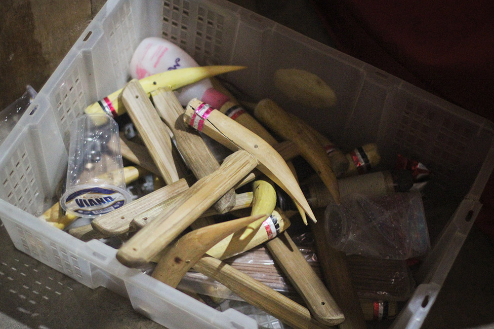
Question: Determine whether the white plastic bottle at (169,60) is narrower than 0.023 metres.
A) Yes
B) No
Answer: B

Question: Which would be longer on a tape measure, the wooden handle grip at (185,210) or the clear plastic container at (95,168)?
A) the clear plastic container
B) the wooden handle grip
Answer: B

